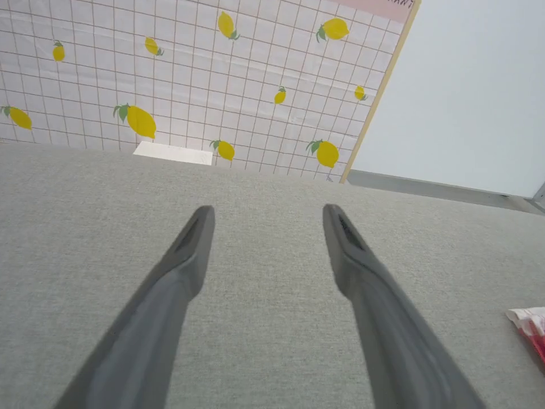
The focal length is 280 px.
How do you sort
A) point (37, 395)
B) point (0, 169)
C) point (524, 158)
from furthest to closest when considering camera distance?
point (524, 158)
point (0, 169)
point (37, 395)

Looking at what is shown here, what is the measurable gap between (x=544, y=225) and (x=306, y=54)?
59.7 centimetres

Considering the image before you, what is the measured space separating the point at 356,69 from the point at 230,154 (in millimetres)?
406

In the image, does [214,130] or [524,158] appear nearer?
[214,130]

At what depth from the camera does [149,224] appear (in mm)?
244

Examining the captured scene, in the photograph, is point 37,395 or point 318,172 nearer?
point 37,395

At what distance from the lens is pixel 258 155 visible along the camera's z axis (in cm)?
83.1

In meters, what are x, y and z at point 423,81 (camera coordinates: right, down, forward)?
(0.488, -0.400, 0.910)

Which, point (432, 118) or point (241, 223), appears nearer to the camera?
point (241, 223)

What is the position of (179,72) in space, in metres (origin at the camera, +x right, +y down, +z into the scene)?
(-0.230, -0.328, 0.673)

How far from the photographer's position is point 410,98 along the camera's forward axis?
0.939 m

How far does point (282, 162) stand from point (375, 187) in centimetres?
48.1

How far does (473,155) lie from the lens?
1.109 m

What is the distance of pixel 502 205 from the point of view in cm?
128.5

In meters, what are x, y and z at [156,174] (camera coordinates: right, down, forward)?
(-0.134, -0.035, 0.317)

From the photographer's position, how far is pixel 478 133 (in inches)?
41.49

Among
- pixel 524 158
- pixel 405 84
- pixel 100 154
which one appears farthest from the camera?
pixel 524 158

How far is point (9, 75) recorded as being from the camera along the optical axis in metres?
0.620

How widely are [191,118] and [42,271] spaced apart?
2.058 ft

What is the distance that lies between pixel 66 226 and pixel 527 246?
0.557 meters

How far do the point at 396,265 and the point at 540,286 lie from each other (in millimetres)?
194

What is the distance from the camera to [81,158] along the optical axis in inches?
12.38

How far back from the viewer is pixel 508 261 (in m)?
0.351
